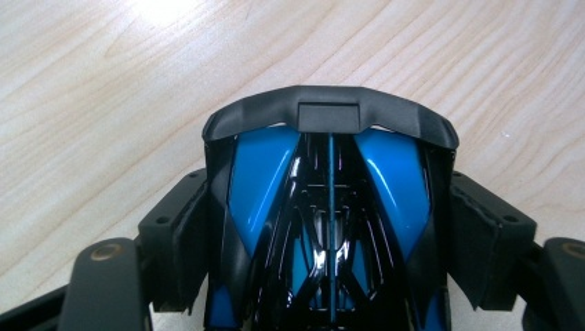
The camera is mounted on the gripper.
<question>Can you measure the surface at (39,164) to the surface at (249,48)?
A) 93 mm
B) 131 mm</question>
<answer>A</answer>
<question>I need to know which is nearer the camera, the surface at (65,88) or the surface at (127,243).
A) the surface at (127,243)
B) the surface at (65,88)</question>
<answer>A</answer>
<question>Can you tell if the surface at (148,149) is more than 200 mm away from the camera?
A) Yes
B) No</question>
<answer>B</answer>
<question>Estimate how far from the lens the surface at (39,164) is.
A) 182 mm
B) 111 mm</question>
<answer>B</answer>
<question>Tell me how far into the scene the surface at (289,155) sits, measured from the camera.
A) 75 mm
B) 235 mm
C) 416 mm
D) 133 mm</question>
<answer>A</answer>
<question>What's the distance from my viewpoint to the surface at (249,48)?
A) 68 mm
B) 129 mm
C) 36 mm
D) 19 mm</question>
<answer>B</answer>
